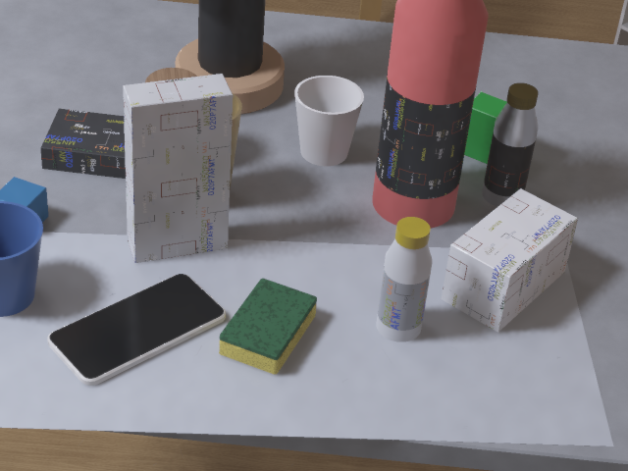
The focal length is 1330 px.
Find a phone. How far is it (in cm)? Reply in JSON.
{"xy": [135, 329], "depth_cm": 121.7}
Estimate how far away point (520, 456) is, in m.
1.149
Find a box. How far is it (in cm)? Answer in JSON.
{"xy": [85, 143], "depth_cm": 139.7}
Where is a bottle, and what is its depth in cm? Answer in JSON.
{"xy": [405, 282], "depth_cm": 119.1}
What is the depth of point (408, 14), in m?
1.232
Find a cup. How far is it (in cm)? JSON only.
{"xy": [325, 129], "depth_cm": 140.1}
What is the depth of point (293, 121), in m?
1.504
